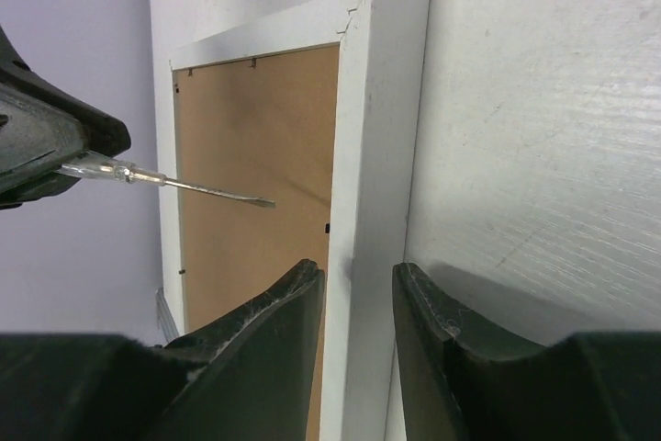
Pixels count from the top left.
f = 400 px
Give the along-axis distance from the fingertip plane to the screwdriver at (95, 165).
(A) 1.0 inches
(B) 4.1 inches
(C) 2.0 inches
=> C
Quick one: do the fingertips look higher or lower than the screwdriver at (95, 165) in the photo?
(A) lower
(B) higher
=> A
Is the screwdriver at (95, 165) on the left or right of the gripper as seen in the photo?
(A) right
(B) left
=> B
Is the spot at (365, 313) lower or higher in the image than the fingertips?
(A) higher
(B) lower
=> B
